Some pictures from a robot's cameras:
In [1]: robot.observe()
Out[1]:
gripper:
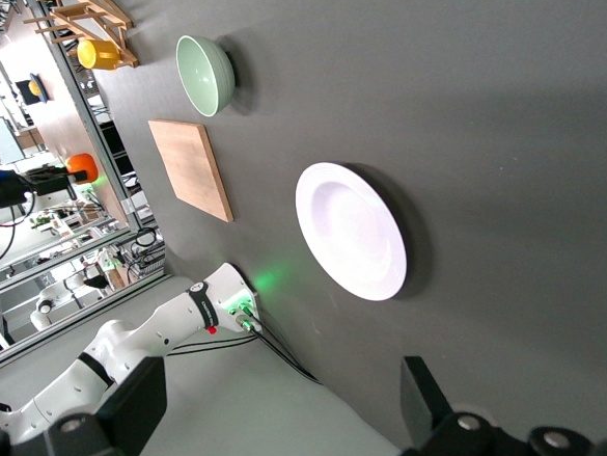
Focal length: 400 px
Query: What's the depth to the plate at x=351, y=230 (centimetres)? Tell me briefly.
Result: Estimated at 60.4 centimetres.
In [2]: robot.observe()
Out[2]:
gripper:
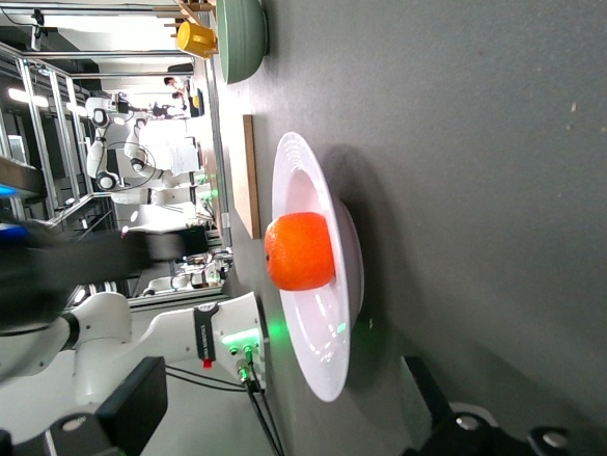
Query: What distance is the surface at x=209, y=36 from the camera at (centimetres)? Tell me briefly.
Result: I'd say 95.8 centimetres.
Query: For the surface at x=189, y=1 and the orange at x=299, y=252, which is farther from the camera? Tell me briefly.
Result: The surface at x=189, y=1 is the more distant one.
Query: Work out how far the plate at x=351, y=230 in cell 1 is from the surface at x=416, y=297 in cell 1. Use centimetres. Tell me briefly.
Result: roughly 13.5 centimetres
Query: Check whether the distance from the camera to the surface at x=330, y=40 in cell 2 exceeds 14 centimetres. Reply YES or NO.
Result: YES
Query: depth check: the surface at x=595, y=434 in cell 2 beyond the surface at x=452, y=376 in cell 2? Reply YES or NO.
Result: NO
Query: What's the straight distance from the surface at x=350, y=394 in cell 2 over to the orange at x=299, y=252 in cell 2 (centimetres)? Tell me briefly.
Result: roughly 14.0 centimetres
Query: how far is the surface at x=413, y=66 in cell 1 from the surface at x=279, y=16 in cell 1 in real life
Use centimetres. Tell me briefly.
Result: Just about 22.5 centimetres.
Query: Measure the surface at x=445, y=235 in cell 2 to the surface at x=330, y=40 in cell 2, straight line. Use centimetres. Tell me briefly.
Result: Best guess: 19.4 centimetres.
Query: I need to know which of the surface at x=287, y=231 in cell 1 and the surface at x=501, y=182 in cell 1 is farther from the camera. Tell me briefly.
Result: The surface at x=287, y=231 in cell 1 is more distant.
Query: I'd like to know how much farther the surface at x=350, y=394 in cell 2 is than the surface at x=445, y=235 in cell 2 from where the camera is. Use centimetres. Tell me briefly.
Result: That's about 16.0 centimetres.
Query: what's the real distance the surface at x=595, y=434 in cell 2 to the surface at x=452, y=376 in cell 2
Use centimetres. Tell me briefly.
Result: About 7.4 centimetres.
